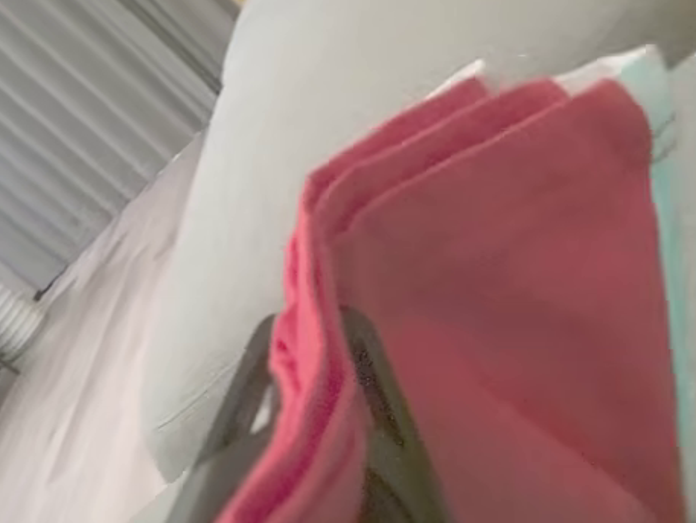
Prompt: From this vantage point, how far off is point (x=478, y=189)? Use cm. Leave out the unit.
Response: 11.4

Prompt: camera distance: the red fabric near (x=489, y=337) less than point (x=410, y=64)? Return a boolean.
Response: true

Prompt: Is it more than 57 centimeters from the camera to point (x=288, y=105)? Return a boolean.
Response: true

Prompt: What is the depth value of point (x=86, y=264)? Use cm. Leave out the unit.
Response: 367.9

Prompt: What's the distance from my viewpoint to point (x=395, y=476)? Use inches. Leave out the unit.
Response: 3.0

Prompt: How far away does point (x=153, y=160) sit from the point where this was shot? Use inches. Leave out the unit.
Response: 152.5

